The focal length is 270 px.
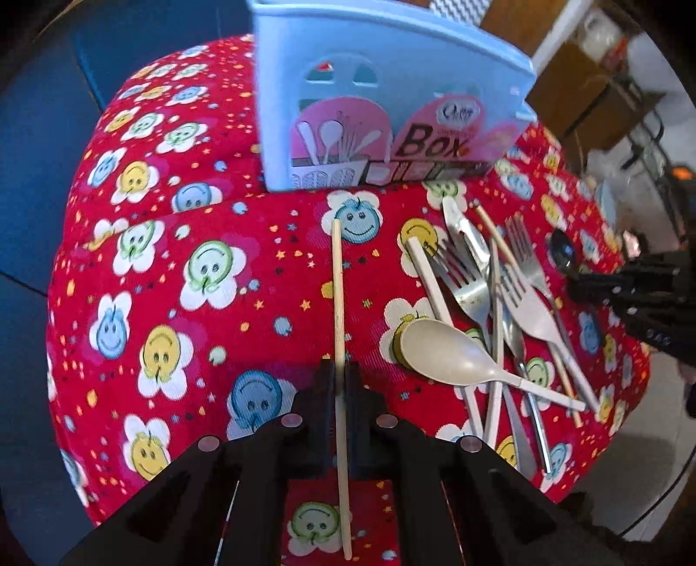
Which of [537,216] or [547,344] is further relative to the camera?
[537,216]

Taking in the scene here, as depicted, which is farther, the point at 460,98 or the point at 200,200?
the point at 200,200

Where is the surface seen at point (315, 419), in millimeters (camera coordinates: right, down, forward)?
(-9, 40, 83)

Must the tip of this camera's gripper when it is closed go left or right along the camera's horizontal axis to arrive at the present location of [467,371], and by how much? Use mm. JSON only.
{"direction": "right", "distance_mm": 64}

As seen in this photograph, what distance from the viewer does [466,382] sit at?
0.398ft

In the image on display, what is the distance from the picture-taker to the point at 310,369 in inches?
4.94

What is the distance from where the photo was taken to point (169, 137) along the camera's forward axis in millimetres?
150

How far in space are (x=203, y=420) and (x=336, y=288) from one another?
3.79 inches

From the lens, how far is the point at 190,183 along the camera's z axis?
15.4 cm

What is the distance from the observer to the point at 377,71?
0.082 metres

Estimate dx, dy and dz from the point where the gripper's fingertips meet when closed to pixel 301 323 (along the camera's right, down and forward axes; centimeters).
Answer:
(-2.0, -2.3, 0.0)

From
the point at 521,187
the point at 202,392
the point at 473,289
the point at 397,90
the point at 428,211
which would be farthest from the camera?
the point at 521,187

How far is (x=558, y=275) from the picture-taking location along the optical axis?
0.164m

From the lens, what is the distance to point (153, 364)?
11.2 centimetres

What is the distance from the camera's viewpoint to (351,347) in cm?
13.1

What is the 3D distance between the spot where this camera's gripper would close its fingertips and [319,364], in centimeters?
1.2

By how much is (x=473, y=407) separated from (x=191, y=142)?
10.03 inches

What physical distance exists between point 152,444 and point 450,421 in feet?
0.531

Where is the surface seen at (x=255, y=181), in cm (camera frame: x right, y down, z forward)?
(-6.0, -8.0, 16.6)

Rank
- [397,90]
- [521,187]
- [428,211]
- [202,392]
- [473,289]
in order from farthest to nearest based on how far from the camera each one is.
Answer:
[521,187] > [428,211] > [473,289] > [202,392] > [397,90]

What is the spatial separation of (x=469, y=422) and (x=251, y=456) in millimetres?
120

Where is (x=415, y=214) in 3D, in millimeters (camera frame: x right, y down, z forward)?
(46, -52, 158)

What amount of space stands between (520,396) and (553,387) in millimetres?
37

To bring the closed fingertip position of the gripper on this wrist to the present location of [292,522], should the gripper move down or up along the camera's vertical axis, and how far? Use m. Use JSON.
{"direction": "down", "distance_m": 0.080}

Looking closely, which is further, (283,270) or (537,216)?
(537,216)

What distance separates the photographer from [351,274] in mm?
141
